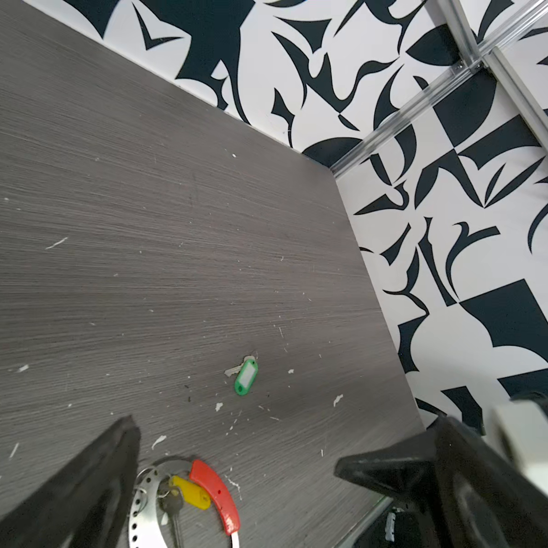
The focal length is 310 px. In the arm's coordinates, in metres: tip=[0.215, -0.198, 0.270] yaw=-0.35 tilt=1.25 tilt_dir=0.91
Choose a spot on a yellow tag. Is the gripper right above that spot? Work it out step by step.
Yellow tag: pixel (195, 495)
Going straight down, the gripper lands at: (58, 490)
Error right in the image ≈ 0.120 m
Error up in the image ≈ -0.001 m
Image right, in the arm's axes = (cos(yaw), sin(yaw)) = (cos(-0.35), sin(-0.35)) = (0.939, -0.343)
Image up, in the arm's axes = (-sin(yaw), cos(yaw)) = (0.343, 0.939)
Move = error right · image right + error up · image up = 0.120 · (0.939, -0.343) + (-0.001) · (0.343, 0.939) = (0.112, -0.042) m
Target = tip + move = (0.215, -0.198) + (0.112, -0.042) = (0.327, -0.240) m
Length of the move = √(0.112² + (-0.042)²) = 0.120 m
Lined up (within 0.02 m)? 0.120 ≥ 0.02, so no
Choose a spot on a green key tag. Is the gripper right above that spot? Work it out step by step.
Green key tag: pixel (246, 375)
Going straight down, the gripper lands at: (58, 490)
Error right in the image ≈ 0.172 m
Error up in the image ≈ 0.121 m
Image right, in the arm's axes = (cos(yaw), sin(yaw)) = (cos(-0.35), sin(-0.35)) = (0.939, -0.343)
Image up, in the arm's axes = (-sin(yaw), cos(yaw)) = (0.343, 0.939)
Move = error right · image right + error up · image up = 0.172 · (0.939, -0.343) + 0.121 · (0.343, 0.939) = (0.203, 0.055) m
Target = tip + move = (0.215, -0.198) + (0.203, 0.055) = (0.418, -0.143) m
Length of the move = √(0.203² + 0.055²) = 0.210 m
Lined up (within 0.02 m)? 0.210 ≥ 0.02, so no
